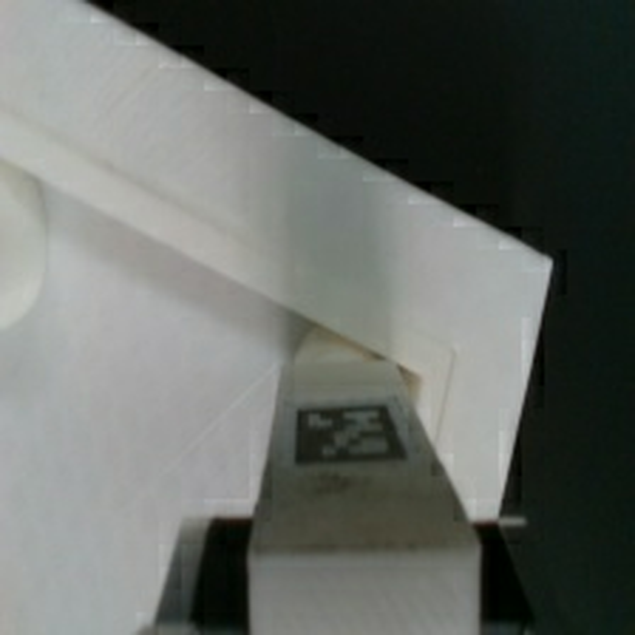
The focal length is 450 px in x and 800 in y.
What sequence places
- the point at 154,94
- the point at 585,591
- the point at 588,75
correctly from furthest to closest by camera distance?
1. the point at 585,591
2. the point at 588,75
3. the point at 154,94

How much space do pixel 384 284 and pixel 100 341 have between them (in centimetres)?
9.1

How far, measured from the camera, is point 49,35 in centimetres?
11.7

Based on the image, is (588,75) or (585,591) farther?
(585,591)

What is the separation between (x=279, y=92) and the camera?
140mm

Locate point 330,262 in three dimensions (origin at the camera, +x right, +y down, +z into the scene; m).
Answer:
(0.002, -0.008, 0.121)

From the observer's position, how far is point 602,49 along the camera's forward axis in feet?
0.454

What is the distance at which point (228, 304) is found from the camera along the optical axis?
0.140m

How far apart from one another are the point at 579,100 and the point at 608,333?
0.044 m

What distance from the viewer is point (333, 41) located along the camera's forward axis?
13.8 cm

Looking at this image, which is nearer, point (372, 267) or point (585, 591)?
point (372, 267)

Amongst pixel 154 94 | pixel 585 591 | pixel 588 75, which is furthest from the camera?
pixel 585 591

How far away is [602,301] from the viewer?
0.483ft

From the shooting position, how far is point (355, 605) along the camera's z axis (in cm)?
6.1

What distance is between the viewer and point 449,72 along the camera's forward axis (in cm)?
13.9

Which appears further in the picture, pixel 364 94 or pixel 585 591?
pixel 585 591

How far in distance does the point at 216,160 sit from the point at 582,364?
4.85 inches

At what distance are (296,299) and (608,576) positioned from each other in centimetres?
12.9

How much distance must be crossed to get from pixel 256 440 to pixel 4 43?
9.0 cm

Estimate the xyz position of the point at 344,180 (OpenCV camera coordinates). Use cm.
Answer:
(0.6, -2.0, 11.9)

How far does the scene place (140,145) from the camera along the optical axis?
4.70 inches

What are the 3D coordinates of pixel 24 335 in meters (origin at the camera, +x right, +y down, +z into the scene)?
(-0.097, 0.004, 0.147)

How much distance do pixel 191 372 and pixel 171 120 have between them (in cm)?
4.9
